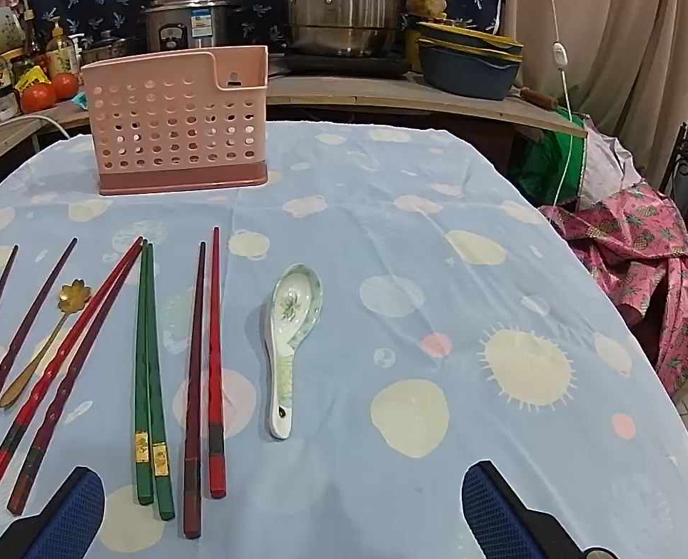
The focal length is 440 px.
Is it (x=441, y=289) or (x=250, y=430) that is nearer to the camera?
(x=250, y=430)

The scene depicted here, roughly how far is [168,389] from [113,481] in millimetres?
63

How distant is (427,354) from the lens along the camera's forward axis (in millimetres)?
263

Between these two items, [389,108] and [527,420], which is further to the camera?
[389,108]

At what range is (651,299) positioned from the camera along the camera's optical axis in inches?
30.26

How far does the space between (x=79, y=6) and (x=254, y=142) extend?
116.5cm

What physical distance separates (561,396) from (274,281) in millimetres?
207

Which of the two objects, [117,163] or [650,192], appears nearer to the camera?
[117,163]

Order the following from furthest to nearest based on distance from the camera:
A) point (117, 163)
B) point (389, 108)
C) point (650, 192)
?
point (650, 192)
point (389, 108)
point (117, 163)

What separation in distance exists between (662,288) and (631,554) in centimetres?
79.2

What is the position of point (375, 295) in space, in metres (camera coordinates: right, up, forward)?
(0.022, -0.011, 0.306)

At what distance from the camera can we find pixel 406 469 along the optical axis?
0.649ft

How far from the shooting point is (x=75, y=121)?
26.71 inches

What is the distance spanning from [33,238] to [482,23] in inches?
47.43

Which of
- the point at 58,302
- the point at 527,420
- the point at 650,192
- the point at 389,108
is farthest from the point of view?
the point at 650,192

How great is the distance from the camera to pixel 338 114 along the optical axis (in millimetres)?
781

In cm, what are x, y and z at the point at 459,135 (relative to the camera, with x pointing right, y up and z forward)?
(24.2, 30.1, 86.0)

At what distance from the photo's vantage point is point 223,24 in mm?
914

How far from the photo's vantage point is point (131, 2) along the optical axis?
103.4cm

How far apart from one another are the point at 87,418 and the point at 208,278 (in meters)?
0.137

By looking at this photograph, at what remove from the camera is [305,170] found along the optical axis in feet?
1.578

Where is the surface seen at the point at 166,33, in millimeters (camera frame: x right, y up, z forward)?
(-385, 598, 865)

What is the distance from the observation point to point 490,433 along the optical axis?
21.9 centimetres
